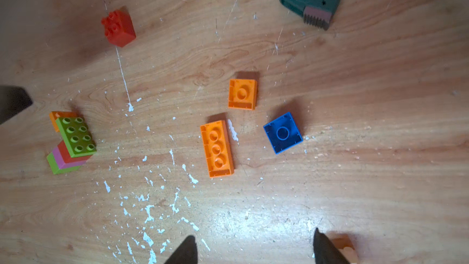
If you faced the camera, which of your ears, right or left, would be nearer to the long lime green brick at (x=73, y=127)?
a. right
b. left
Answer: a.
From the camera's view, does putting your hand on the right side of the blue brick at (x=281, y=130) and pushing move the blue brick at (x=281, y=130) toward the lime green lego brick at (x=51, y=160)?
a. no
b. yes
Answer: b.
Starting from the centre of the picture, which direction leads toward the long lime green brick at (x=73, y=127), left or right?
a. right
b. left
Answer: b.
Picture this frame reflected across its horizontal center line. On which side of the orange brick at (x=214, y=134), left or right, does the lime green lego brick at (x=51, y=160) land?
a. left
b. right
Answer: a.
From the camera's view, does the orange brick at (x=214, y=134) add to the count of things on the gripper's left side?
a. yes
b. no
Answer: a.
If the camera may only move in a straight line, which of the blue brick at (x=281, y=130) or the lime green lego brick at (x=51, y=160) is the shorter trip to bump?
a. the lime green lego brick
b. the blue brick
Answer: b.
